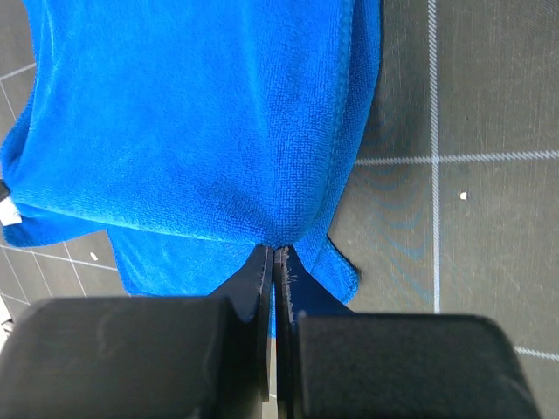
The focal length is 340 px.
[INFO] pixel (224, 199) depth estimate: 16.2 centimeters
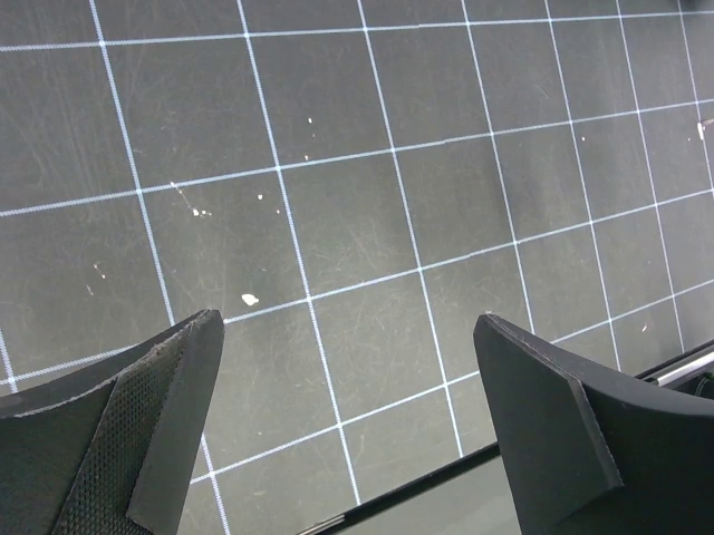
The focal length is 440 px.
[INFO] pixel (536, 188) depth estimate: 43.9 centimeters
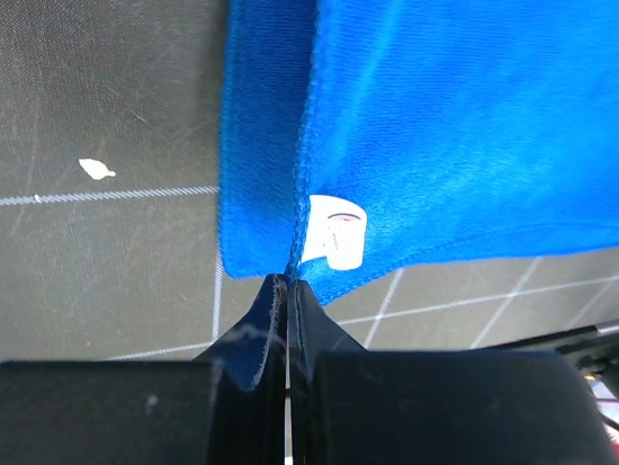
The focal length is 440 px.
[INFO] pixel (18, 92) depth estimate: 12.9 centimeters
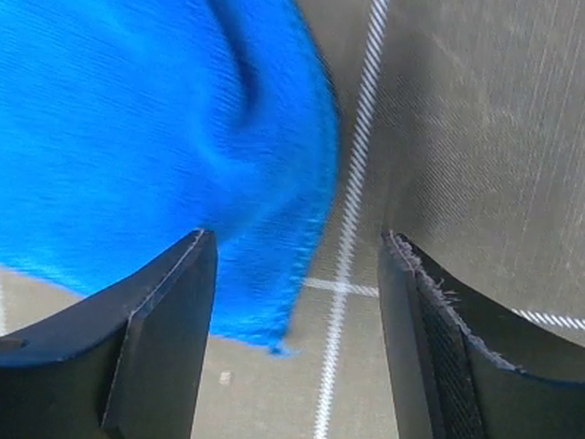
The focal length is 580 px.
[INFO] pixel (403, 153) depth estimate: 14.3 centimeters
